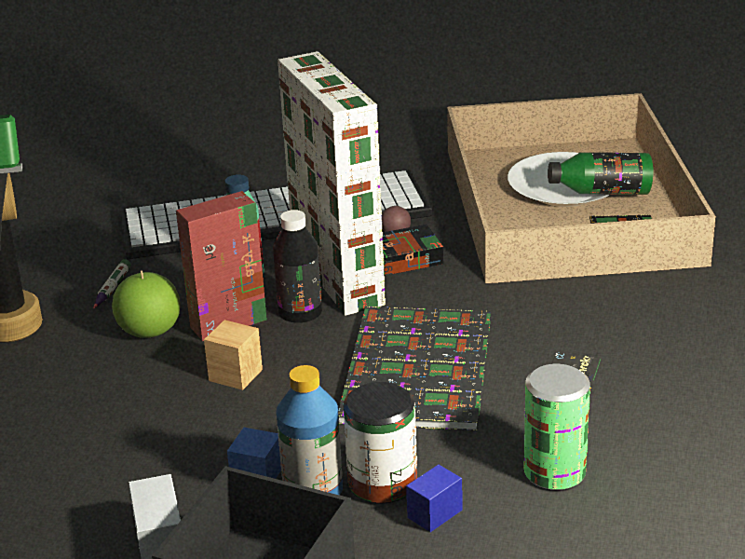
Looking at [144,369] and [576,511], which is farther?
[144,369]

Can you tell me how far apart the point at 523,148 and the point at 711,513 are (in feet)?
2.858

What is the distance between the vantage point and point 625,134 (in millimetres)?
2222

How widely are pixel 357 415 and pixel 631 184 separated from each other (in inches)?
27.84

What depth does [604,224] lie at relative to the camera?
184.5cm

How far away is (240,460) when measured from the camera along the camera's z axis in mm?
1520

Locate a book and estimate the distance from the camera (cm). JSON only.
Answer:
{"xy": [425, 361], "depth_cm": 170.4}

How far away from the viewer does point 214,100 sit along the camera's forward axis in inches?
95.43

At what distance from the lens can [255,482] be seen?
142.8 cm

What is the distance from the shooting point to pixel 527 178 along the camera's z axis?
2.102 metres

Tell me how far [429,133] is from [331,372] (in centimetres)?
67.3

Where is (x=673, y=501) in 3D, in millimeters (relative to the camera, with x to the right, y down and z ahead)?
(314, 231, 1486)

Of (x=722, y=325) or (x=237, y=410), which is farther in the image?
(x=722, y=325)

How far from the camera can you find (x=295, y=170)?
186.9 cm

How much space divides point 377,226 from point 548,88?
0.739m

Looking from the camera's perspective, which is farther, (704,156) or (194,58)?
(194,58)

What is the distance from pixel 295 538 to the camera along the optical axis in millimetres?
1445

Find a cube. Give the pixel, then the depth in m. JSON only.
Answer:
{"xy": [255, 453], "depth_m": 1.514}

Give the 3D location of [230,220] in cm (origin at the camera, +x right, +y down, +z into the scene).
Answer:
(-17.2, -7.1, 172.5)
